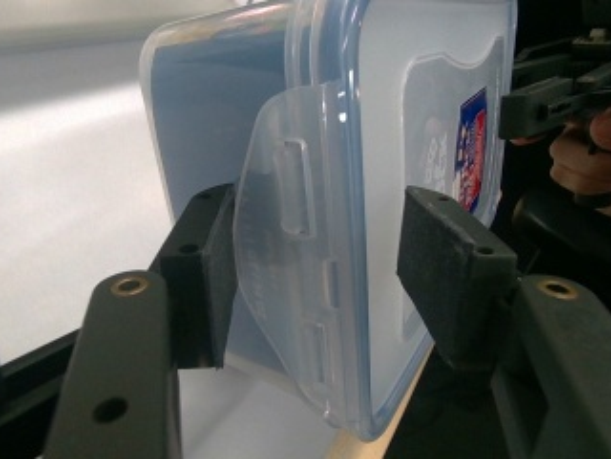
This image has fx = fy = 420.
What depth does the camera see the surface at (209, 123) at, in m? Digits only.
0.134

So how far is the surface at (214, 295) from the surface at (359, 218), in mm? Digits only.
46

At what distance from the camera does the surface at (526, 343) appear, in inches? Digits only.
2.8

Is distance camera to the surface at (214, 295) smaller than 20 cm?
Yep

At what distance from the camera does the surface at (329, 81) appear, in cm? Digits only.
9.8

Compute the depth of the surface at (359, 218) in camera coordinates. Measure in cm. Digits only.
11.3

